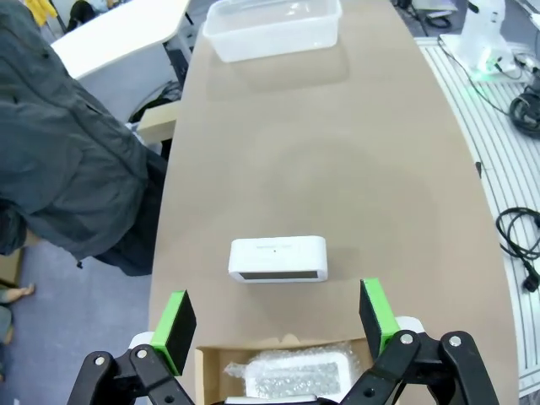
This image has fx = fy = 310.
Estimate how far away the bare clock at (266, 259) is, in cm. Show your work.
Actual size ≈ 13.3 cm
Endpoints: (228, 261), (326, 258)
Apparent size = √((326 - 228)² + (261 - 258)²) = 98 px
Distance from the camera = focal length × actual size / apparent size = 310 × 13.3 / 98 = 42.1 cm
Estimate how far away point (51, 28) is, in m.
3.02
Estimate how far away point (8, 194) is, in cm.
45.0
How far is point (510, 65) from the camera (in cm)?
68.9
